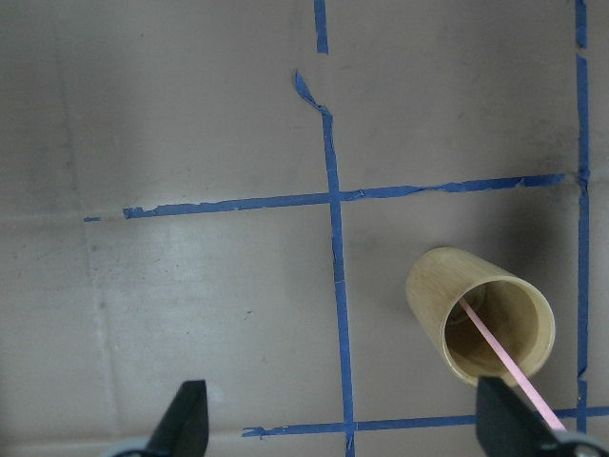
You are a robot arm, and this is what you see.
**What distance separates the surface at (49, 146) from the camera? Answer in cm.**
42.9

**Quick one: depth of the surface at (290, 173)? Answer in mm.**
425

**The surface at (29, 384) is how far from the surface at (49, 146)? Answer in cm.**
25.1

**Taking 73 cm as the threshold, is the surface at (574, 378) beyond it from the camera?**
no

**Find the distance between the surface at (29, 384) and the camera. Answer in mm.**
462

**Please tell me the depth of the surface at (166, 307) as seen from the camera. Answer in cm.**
44.6

